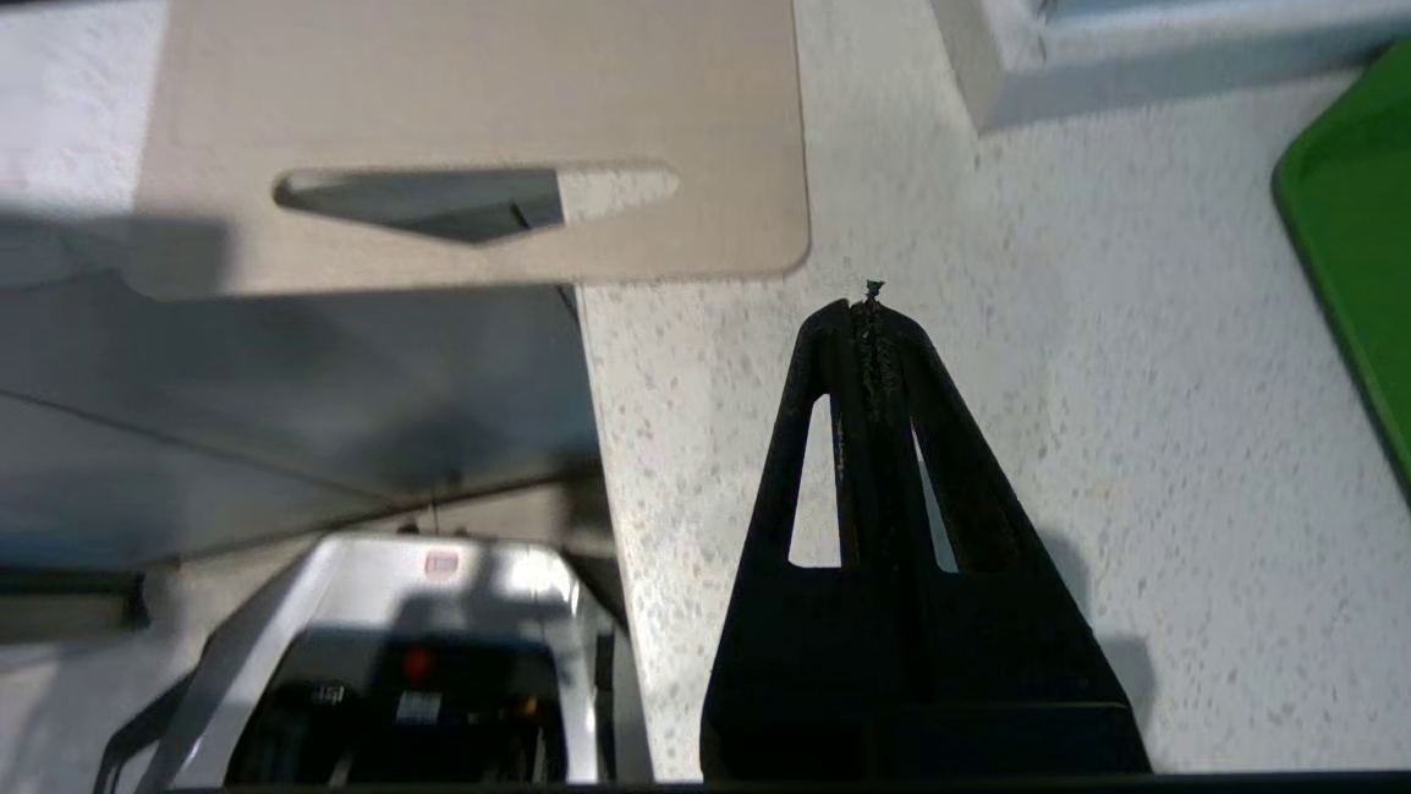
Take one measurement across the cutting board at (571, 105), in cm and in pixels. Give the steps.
Real span ≈ 24.8 cm
Opposite edges: (154, 105), (799, 105)
Span in pixels = 799 − 154 = 645 px
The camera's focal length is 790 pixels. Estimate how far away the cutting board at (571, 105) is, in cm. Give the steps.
Depth = focal length × real span / span in pixels = 790 × 24.8 / 645 = 30.4 cm
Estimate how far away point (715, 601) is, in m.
0.258
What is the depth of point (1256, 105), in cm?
33.3
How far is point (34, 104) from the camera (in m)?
0.298
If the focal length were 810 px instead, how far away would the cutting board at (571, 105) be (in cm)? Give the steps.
Depth = focal length × real span / span in pixels = 810 × 24.8 / 645 = 31.1 cm
